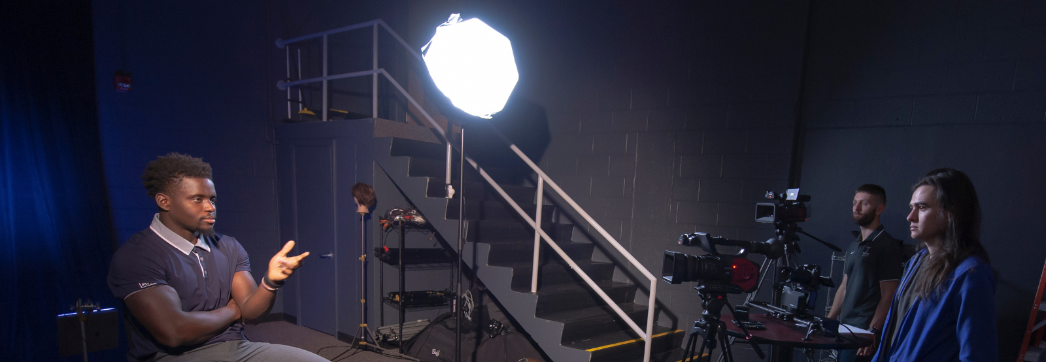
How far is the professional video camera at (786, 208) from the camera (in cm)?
222.3
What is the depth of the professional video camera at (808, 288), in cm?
209.4
